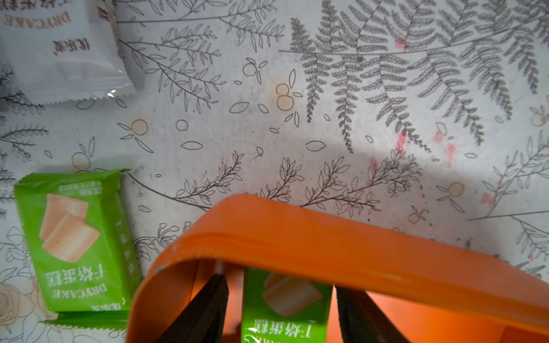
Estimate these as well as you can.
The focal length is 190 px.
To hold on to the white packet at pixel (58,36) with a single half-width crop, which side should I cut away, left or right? Right.
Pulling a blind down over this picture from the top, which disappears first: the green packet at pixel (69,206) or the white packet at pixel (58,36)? The white packet.
